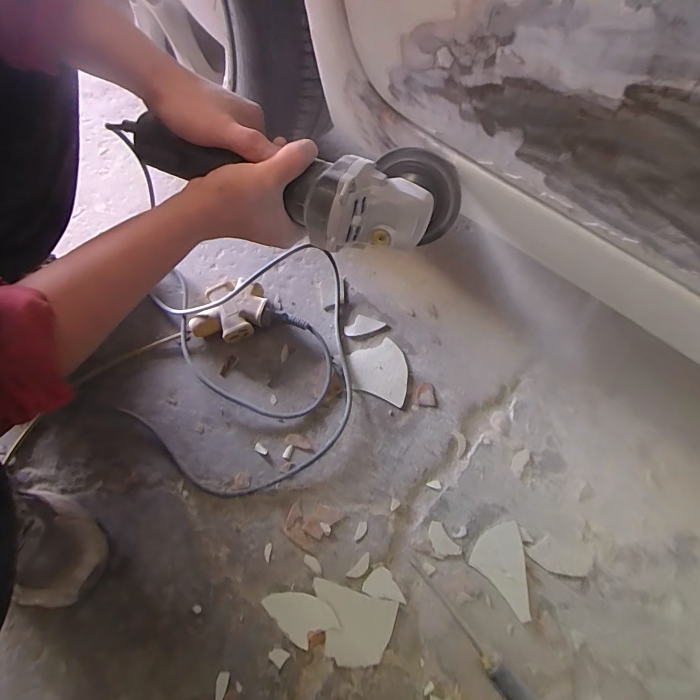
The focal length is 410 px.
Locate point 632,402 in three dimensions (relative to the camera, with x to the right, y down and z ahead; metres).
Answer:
(0.367, 0.066, 0.582)

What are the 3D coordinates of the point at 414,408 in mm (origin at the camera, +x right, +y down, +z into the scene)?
(84, 77, 573)

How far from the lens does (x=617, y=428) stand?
0.579 meters

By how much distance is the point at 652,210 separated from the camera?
0.890 feet

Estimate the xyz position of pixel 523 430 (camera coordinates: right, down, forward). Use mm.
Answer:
(221, 102, 566)

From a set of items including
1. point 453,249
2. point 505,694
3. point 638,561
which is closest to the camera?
point 505,694

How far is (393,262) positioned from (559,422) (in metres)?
0.321

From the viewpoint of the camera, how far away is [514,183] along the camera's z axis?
0.324 m

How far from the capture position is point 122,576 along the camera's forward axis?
48.5cm

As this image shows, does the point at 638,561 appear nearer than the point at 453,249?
Yes

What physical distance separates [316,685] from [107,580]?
0.866ft

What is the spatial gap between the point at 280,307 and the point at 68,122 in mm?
346

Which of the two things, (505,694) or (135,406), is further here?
(135,406)

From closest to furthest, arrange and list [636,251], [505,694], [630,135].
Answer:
[630,135] → [636,251] → [505,694]

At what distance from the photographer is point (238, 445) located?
55.0 cm

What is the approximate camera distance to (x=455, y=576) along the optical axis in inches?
19.91

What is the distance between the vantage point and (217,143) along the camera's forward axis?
31.3 cm

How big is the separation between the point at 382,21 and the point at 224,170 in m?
0.156

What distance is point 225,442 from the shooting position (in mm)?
550

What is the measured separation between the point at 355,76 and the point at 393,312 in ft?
1.118

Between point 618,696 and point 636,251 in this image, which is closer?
point 636,251

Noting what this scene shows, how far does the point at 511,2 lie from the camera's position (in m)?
0.220

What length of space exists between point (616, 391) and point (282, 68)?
579 millimetres
